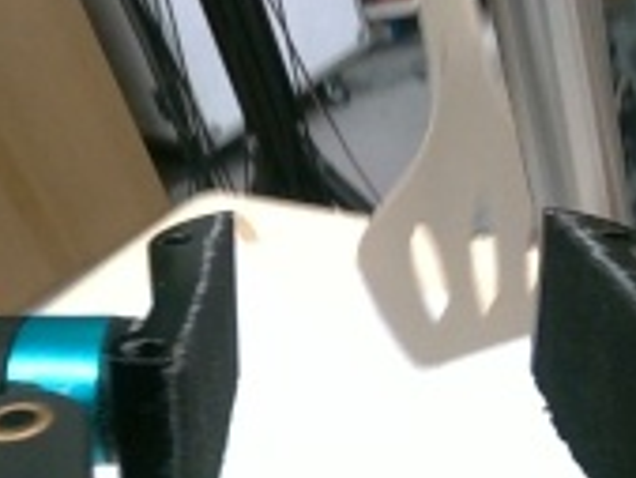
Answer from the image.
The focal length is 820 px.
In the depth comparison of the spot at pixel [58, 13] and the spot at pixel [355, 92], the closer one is the spot at pixel [58, 13].
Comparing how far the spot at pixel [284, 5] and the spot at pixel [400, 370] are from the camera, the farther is the spot at pixel [284, 5].
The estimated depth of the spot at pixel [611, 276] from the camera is 9cm.
